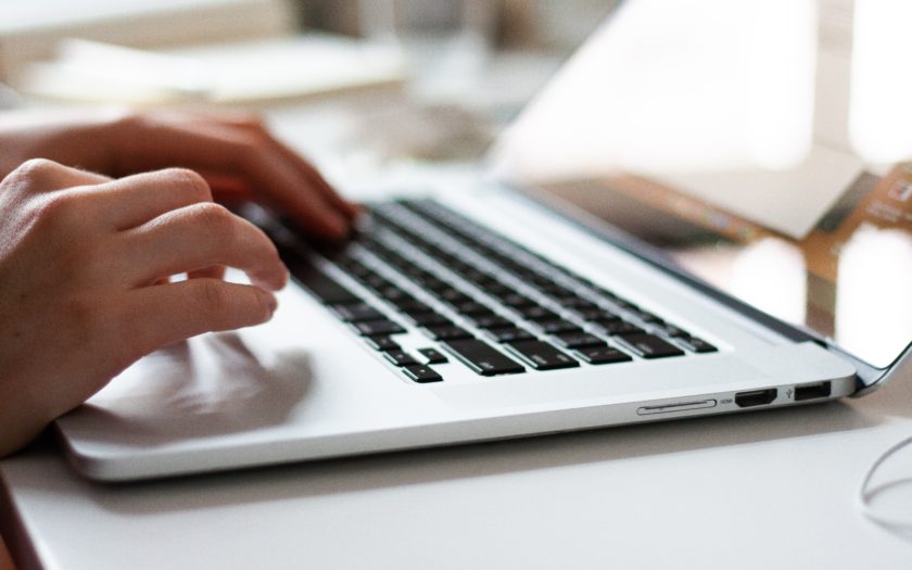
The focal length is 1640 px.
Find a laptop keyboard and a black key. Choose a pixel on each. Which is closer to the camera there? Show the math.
Laptop keyboard: pixel (479, 301), depth ≈ 52.7 cm
Black key: pixel (482, 357), depth ≈ 46.9 cm
Comparison: 46.9 < 52.7
Answer: black key
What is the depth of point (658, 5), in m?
0.653
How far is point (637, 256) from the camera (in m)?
0.576
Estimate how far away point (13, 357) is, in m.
0.435
